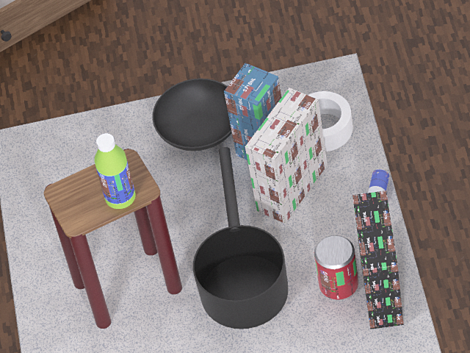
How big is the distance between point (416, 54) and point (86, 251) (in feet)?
5.843

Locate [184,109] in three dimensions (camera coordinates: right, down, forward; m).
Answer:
(-0.100, -0.132, 4.287)

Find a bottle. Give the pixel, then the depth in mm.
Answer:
[114,173], 3710 mm

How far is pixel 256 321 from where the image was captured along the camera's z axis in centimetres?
395.0

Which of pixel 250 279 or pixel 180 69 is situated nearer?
pixel 250 279

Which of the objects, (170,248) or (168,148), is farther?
(168,148)

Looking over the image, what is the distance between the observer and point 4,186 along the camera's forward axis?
4.232 metres

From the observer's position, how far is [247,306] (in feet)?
12.810

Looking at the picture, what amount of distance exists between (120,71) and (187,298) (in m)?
1.533

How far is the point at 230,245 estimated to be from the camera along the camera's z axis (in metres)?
4.029

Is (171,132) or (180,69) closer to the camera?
(171,132)

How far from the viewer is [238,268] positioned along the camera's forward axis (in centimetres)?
404.3

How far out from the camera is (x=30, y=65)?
5508 millimetres

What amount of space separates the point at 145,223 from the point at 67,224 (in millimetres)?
258

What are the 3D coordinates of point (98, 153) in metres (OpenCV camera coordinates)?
(-0.234, -0.040, 3.697)

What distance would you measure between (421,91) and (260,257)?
136.9 cm

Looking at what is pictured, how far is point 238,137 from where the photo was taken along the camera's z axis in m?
4.153

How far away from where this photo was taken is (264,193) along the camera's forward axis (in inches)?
159.56
